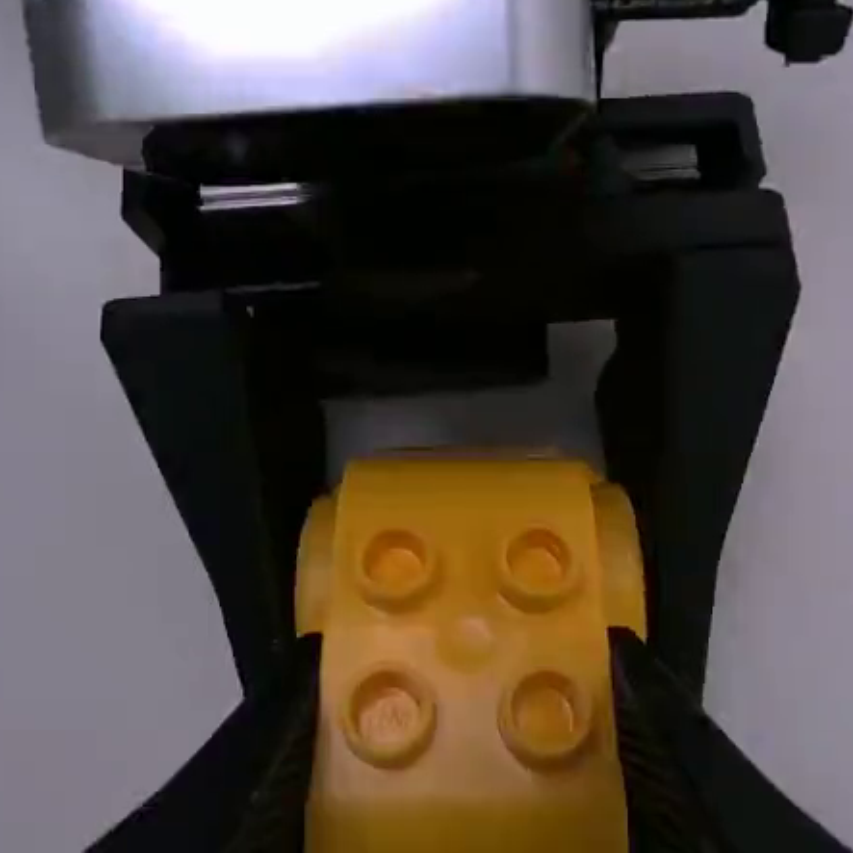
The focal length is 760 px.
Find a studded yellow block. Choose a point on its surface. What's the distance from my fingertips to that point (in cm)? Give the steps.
Where the fingertips would meet: at (473, 676), depth ≈ 9.5 cm
Studded yellow block: at (468, 582), depth ≈ 8.8 cm
Ahead = object depth - fingertip depth = 8.8 - 9.5 = -0.7 cm
Right of the fingertips ≈ -0.1 cm
Down from the fingertips ≈ -1.4 cm
Straight-line distance = √(ahead² + right² + down²) = √((-0.7)² + (-0.1)² + (-1.4)²) = 1.6 cm
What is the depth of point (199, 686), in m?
0.140
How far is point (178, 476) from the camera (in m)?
0.109
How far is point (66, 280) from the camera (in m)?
0.203
